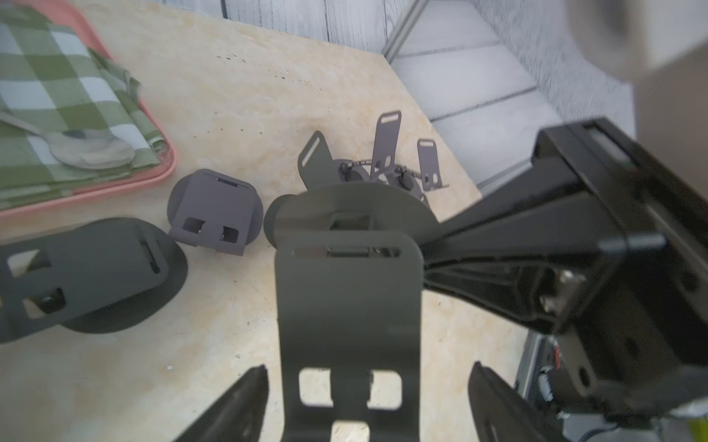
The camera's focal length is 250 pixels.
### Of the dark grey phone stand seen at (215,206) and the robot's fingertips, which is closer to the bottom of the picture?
The robot's fingertips.

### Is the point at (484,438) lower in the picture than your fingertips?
Yes.

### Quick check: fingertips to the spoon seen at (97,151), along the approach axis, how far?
About 139 mm.

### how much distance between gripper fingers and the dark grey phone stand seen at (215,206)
About 209 mm.

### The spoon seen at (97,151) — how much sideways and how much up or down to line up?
208 mm left, then 55 mm up.

